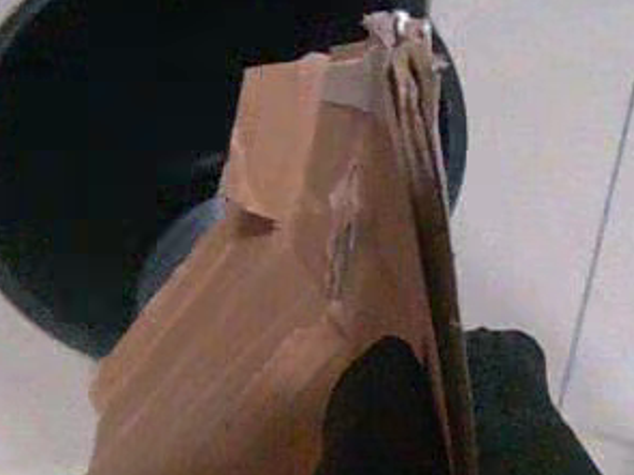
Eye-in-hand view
What's farther from the viewpoint: the spot at (312, 321) or the spot at (581, 379)?
[a] the spot at (581, 379) [b] the spot at (312, 321)
Answer:
[a] the spot at (581, 379)
The spot at (503, 411) closer than the spot at (542, 99)?
[a] No [b] Yes
Answer:
[b] Yes
Straight-line distance, the spot at (503, 411) to the spot at (11, 441)?
[a] 32 cm [b] 59 cm
Answer:
[b] 59 cm
